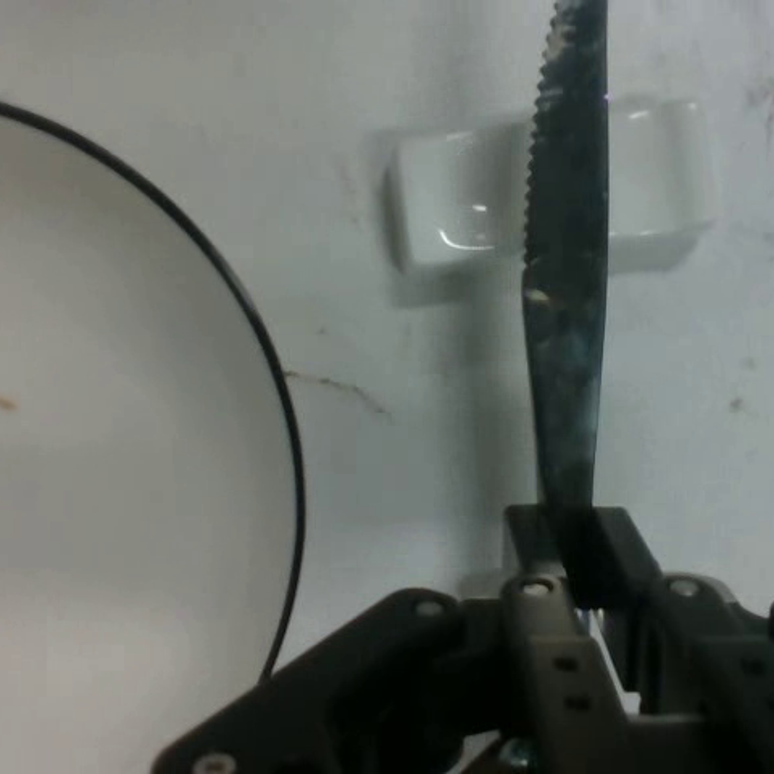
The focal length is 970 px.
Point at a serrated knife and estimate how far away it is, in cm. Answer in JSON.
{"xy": [566, 307], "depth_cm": 17.8}
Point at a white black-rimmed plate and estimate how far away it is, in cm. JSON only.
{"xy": [70, 436], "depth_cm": 23.2}
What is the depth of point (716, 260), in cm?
23.8
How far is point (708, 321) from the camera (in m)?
0.24
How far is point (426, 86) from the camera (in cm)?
24.0
